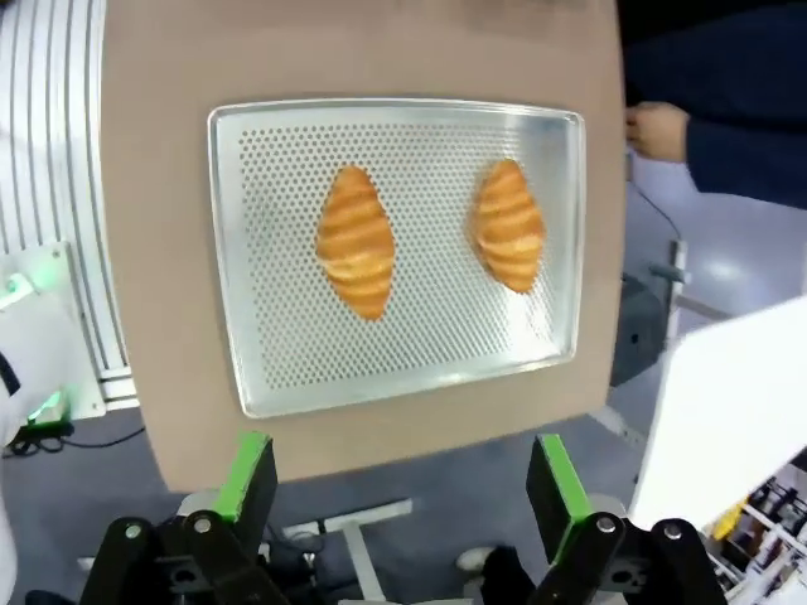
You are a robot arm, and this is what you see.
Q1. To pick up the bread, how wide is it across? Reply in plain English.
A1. The real-world width of the bread is close to 7.1 centimetres.

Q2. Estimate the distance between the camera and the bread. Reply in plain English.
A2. Relative to the camera, the bread sits at a depth of 40.1 centimetres.

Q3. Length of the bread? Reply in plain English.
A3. The maximum extent of the bread is roughly 13.9 centimetres.

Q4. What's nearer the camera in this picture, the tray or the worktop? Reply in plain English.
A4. Out of the tray and the worktop, closest to the camera is the worktop.

